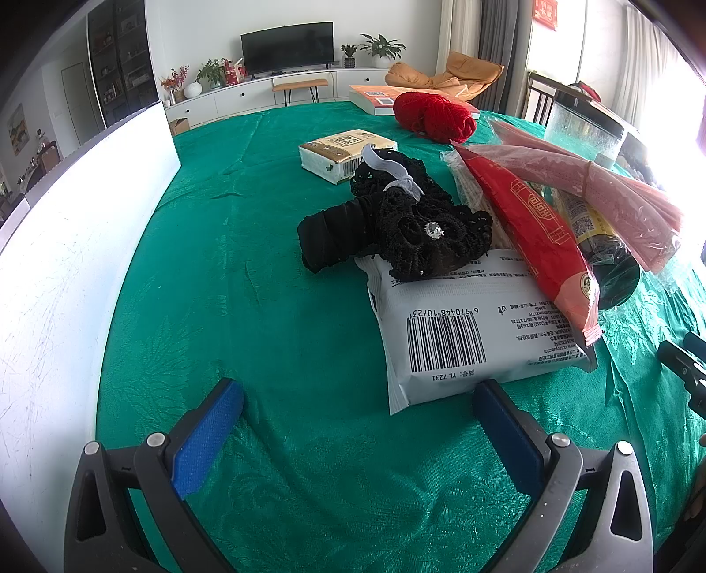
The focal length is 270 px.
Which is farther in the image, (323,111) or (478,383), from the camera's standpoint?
(323,111)

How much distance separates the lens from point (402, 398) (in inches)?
3.96

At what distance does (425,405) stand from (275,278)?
0.103 m

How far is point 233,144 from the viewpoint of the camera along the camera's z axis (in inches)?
11.44

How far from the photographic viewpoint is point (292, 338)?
0.126 m

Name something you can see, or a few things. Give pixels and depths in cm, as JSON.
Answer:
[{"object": "white elastic", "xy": [398, 173], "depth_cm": 13.9}, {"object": "grey barcoded soft packet", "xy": [468, 335], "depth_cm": 10.5}]

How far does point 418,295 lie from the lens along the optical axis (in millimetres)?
116

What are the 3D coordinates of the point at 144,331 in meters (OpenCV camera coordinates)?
(-0.130, 0.017, 0.127)

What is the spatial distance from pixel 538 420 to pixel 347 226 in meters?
0.132

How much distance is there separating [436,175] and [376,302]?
0.165 metres

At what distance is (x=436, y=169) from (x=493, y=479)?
251 mm

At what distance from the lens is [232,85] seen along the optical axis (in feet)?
5.627

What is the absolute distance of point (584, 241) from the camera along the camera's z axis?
11.6 centimetres

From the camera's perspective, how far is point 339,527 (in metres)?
0.077

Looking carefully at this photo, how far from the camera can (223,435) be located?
0.285ft

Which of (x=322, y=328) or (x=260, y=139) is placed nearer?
(x=322, y=328)

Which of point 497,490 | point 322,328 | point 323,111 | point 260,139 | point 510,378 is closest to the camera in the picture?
point 497,490

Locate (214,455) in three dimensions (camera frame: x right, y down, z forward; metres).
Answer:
(-0.052, 0.055, 0.077)
